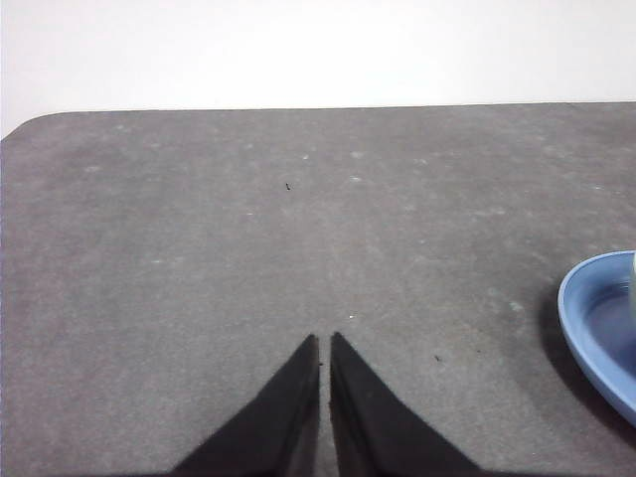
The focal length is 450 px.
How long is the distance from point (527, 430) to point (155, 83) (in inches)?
25.24

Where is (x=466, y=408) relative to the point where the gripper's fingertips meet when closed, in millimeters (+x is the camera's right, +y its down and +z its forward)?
(77, 64, 126)

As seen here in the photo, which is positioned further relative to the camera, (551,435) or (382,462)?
(551,435)

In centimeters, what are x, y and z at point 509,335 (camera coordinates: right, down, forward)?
(12.1, 6.4, 29.9)

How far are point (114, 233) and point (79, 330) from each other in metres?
0.120

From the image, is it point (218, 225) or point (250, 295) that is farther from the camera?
point (218, 225)

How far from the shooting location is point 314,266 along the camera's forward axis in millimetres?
357

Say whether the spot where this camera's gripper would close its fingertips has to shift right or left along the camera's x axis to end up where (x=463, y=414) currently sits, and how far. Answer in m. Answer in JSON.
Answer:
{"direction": "right", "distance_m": 0.074}

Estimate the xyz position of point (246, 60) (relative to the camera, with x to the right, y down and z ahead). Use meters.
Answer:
(-0.115, -0.262, 0.663)

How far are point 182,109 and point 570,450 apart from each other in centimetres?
64.8

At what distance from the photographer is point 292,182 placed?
1.598ft

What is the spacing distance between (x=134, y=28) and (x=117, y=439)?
573 millimetres

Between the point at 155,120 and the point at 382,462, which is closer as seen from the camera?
the point at 382,462

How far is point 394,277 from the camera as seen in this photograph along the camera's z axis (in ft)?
1.144

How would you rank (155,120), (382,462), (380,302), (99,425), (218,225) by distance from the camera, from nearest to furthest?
(382,462) → (99,425) → (380,302) → (218,225) → (155,120)

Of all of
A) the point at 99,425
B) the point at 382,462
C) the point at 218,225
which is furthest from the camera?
the point at 218,225

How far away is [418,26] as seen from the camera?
0.675 meters

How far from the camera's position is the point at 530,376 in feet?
0.887

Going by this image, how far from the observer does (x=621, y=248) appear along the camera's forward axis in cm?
39.3

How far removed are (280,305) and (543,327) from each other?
0.179 m

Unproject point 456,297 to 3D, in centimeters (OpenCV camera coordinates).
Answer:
(9.6, 4.3, 33.1)

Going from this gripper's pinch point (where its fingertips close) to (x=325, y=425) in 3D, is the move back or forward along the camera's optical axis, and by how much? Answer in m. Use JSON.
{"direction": "forward", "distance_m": 0.114}

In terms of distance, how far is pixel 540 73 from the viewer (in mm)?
746

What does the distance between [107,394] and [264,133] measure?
0.429m

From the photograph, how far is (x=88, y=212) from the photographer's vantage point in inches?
16.54

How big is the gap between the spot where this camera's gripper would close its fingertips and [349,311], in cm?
19.3

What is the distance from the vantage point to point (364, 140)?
60.1 cm
